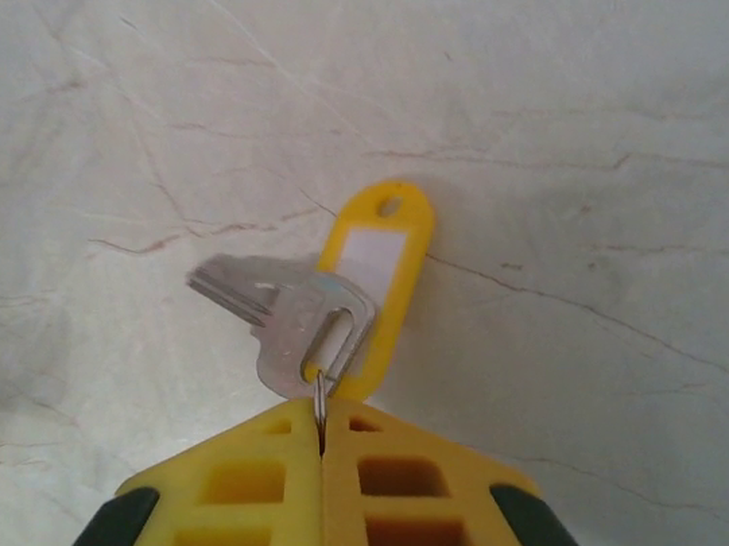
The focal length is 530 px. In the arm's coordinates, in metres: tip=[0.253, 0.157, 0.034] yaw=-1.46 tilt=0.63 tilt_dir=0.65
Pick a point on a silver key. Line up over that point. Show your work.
Silver key: pixel (280, 302)
Spot straight below the gripper: (361, 397)
Error right in the picture ≈ -0.013 m
Error up in the picture ≈ 0.022 m
Picture right, in the arm's axes = (cos(yaw), sin(yaw)) = (cos(-1.46), sin(-1.46)) = (0.111, -0.994)
Picture up, in the arm's axes = (-sin(yaw), cos(yaw)) = (0.994, 0.111)
Move = error right × picture right + error up × picture up = -0.013 × (0.111, -0.994) + 0.022 × (0.994, 0.111) = (0.020, 0.015) m
New position = tip + move = (0.253, 0.157) + (0.020, 0.015) = (0.273, 0.172) m
Length of the move = √(0.020² + 0.015²) = 0.025 m
Lined up already (within 0.02 m)? 0.025 ≥ 0.02, so no
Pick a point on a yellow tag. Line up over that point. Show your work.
Yellow tag: pixel (386, 244)
Spot straight below the gripper: (361, 397)
Error right in the picture ≈ 0.009 m
Error up in the picture ≈ 0.032 m
Picture right, in the arm's axes = (cos(yaw), sin(yaw)) = (cos(-1.46), sin(-1.46)) = (0.111, -0.994)
Picture up, in the arm's axes = (-sin(yaw), cos(yaw)) = (0.994, 0.111)
Move = error right × picture right + error up × picture up = 0.009 × (0.111, -0.994) + 0.032 × (0.994, 0.111) = (0.033, -0.005) m
New position = tip + move = (0.253, 0.157) + (0.033, -0.005) = (0.286, 0.152) m
Length of the move = √(0.033² + (-0.005)²) = 0.033 m
Lined up already (within 0.02 m)? 0.033 ≥ 0.02, so no
